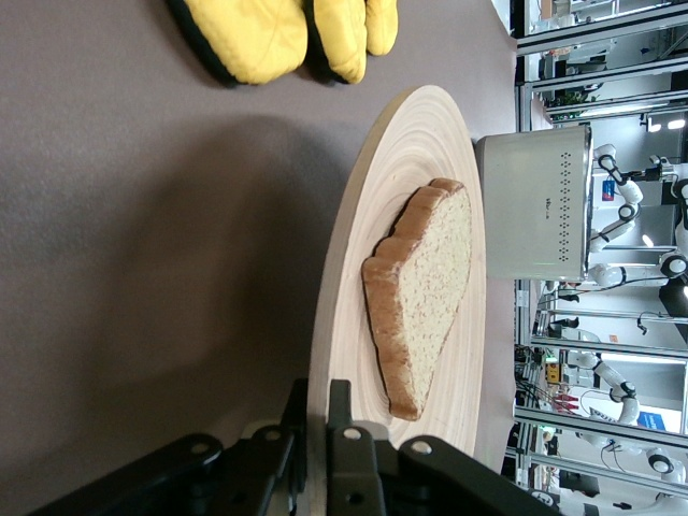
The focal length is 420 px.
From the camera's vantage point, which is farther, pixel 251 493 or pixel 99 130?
pixel 99 130

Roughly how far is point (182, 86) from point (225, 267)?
8.1 centimetres

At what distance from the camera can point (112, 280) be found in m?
0.149

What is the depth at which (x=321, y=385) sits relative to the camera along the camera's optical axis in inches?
5.32

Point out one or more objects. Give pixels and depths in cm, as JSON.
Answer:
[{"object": "bread", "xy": [425, 291], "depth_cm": 23.3}]

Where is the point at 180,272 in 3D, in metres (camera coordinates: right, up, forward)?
(-0.071, -0.004, 0.176)

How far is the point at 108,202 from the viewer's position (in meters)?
0.148

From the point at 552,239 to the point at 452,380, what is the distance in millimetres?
439

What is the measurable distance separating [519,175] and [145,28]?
62.0cm

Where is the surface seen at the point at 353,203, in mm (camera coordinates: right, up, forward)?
(2, 22, 153)

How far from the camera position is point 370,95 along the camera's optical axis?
0.341 m

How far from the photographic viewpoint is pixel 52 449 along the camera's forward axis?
0.132 m

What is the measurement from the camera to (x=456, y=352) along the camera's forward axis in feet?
1.063

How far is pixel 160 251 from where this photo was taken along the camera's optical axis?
0.167 meters

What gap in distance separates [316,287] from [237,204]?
0.287 feet

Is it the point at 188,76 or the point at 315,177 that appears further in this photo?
the point at 315,177

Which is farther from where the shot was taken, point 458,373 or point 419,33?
point 419,33

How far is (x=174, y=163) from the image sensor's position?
0.566 ft
